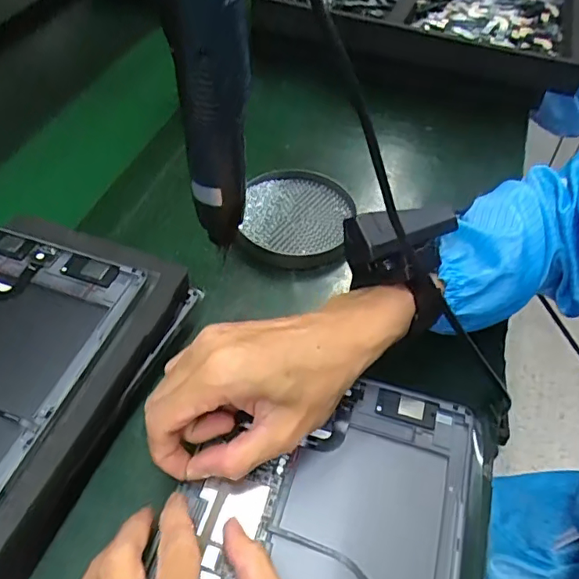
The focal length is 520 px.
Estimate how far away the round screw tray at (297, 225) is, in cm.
49.3
